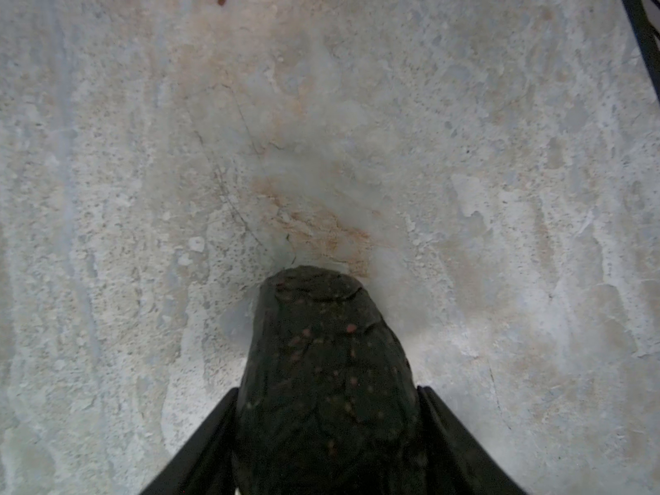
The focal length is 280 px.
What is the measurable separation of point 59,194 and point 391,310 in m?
0.136

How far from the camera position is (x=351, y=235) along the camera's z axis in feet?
0.370

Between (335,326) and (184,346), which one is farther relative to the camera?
(184,346)

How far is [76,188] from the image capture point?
0.345ft

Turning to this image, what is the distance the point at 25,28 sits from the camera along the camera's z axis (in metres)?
0.100

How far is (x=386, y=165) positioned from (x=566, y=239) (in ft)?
0.270

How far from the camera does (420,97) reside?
0.110 metres

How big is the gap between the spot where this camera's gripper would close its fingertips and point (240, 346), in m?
0.041

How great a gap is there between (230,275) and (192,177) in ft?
0.127

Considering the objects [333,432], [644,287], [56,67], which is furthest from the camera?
[644,287]

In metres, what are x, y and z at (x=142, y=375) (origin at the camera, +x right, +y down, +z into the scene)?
(-0.076, 0.048, 0.112)

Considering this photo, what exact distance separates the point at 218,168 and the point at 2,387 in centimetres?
11.7

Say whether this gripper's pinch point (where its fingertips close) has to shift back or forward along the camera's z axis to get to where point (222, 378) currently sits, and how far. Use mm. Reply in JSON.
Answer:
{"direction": "forward", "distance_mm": 19}

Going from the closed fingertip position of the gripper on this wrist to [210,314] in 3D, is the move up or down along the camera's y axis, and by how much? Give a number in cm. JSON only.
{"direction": "up", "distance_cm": 2.4}

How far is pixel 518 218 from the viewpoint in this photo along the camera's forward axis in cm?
11.6

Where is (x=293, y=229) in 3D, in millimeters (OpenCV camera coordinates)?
(-14, -7, 111)

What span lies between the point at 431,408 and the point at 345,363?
0.107 ft

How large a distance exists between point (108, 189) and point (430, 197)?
4.97 inches

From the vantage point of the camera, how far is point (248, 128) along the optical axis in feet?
0.351

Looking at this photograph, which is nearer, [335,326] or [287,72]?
[335,326]

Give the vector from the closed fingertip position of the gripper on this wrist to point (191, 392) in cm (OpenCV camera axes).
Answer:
(-5.5, 0.6, 1.9)

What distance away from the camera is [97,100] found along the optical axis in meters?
0.103

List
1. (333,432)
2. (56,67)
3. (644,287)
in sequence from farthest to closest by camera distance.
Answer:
1. (644,287)
2. (56,67)
3. (333,432)

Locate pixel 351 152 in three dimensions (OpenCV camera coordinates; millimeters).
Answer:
(9, -35, 110)

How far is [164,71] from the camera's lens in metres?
0.104

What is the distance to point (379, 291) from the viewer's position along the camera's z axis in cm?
11.5
